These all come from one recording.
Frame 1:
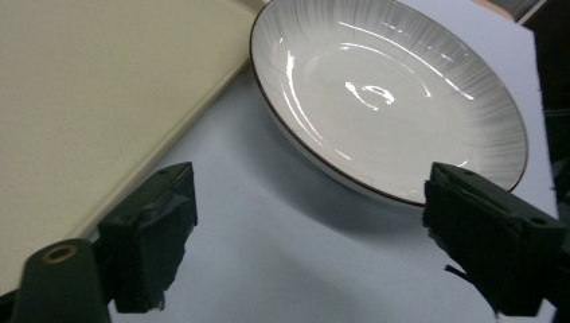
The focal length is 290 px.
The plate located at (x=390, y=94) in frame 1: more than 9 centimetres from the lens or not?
yes
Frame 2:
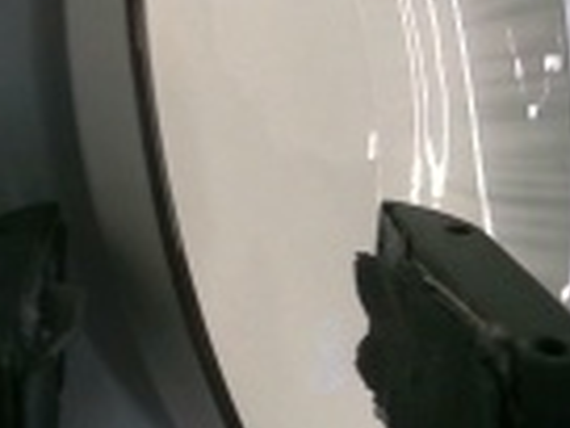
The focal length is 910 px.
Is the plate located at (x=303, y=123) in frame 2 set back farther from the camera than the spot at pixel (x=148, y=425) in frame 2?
yes
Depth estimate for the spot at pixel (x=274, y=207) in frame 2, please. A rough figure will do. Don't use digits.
sixteen centimetres
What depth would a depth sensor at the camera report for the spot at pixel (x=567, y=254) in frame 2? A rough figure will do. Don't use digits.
twenty-four centimetres
